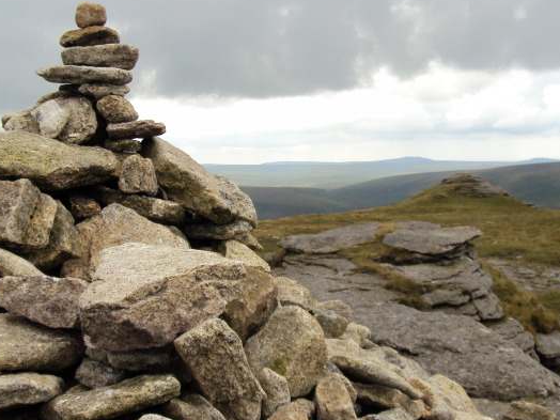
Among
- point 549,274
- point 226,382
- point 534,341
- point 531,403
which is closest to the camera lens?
point 226,382

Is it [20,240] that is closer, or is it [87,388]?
[87,388]

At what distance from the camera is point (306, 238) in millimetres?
28021

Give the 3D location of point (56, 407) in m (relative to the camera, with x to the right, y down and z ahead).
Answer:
(-2.65, 2.36, 5.99)

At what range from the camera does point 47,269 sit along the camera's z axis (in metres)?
9.09

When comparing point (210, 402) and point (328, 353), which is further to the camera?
point (328, 353)

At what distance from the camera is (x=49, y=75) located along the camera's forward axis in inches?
438

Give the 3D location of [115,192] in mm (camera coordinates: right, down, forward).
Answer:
(-3427, -346, 10628)

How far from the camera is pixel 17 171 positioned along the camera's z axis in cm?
902

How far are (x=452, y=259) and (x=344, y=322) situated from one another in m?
15.2

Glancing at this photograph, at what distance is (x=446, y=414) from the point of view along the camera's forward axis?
8.36 meters

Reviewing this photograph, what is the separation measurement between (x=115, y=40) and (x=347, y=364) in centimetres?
902

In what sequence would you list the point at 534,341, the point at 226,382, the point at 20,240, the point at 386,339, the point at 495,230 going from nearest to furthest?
the point at 226,382, the point at 20,240, the point at 386,339, the point at 534,341, the point at 495,230

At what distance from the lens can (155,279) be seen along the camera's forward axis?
6554mm

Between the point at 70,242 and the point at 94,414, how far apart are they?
13.6 ft

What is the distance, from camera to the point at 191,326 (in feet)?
22.1

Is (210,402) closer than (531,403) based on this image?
Yes

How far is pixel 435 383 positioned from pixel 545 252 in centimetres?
3864

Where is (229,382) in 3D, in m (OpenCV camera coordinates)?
(-0.66, 2.27, 6.52)

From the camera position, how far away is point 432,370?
14.2 m

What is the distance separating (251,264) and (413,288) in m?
12.9

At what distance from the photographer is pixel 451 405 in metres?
10.5

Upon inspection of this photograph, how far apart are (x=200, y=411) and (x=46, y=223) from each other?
4592 millimetres
